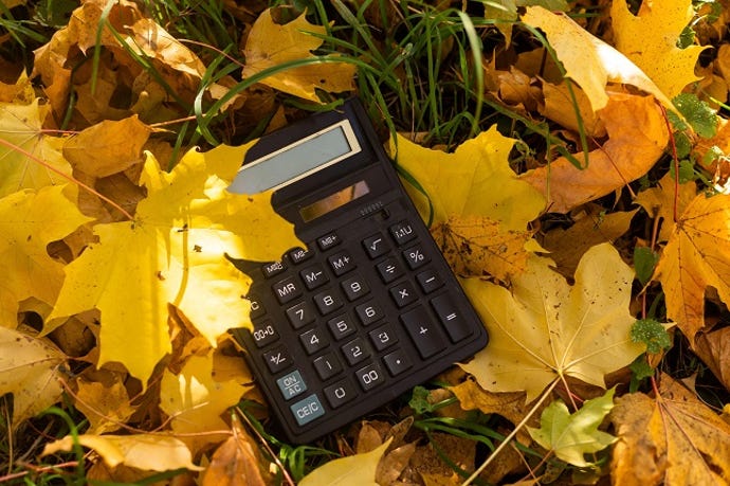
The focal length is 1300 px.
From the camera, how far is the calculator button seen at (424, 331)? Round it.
0.80 metres
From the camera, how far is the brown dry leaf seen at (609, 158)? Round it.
0.81 metres
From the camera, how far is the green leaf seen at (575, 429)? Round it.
0.75 metres
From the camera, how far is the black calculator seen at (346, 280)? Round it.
0.80 metres
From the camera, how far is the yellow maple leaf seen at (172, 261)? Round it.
0.73 metres
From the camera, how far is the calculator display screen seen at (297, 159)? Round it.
0.81 metres
